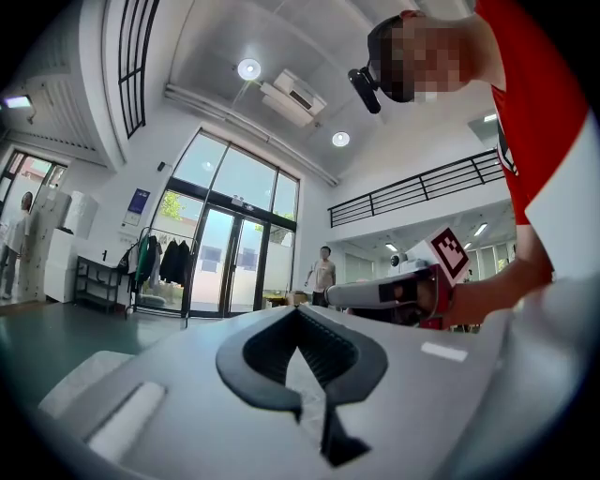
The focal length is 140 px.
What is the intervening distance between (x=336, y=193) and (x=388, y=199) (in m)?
2.041

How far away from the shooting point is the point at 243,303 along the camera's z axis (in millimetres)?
2989

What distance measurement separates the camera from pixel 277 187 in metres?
4.282

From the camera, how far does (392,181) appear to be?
11.674ft

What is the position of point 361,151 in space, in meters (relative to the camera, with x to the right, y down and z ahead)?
(2.366, -3.224, 4.560)

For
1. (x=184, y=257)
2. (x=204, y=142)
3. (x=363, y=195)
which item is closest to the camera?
(x=184, y=257)

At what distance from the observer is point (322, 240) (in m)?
4.739

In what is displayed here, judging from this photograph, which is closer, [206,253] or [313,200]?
[206,253]

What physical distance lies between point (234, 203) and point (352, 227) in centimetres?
341.7

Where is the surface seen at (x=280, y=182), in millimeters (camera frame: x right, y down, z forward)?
(-558, -1797, 4409)

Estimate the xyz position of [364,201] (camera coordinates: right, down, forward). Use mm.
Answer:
(2102, -1162, 4188)

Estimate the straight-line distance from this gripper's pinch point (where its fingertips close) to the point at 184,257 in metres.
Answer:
2.672

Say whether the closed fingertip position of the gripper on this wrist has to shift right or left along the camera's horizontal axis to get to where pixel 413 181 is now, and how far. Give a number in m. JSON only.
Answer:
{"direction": "right", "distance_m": 3.138}

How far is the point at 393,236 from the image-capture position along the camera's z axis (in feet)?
13.687

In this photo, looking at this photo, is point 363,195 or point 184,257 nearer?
point 184,257

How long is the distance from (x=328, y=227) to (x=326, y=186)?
68.58 inches

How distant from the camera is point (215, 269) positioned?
2.729 meters

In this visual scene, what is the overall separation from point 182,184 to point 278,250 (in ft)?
9.408

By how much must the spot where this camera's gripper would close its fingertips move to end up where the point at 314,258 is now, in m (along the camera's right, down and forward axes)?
(0.507, 0.593, 4.253)

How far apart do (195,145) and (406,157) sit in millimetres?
5829

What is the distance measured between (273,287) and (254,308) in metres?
0.723

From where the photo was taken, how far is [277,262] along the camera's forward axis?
12.495 ft

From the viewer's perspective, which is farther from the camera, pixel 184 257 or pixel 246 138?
pixel 246 138

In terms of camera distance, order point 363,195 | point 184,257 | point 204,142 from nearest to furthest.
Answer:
point 184,257
point 204,142
point 363,195

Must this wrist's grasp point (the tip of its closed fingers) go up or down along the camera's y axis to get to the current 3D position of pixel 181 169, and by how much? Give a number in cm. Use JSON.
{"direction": "up", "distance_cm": 159.6}

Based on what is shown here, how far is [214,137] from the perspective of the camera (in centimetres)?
306.7

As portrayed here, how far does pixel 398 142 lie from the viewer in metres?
3.475
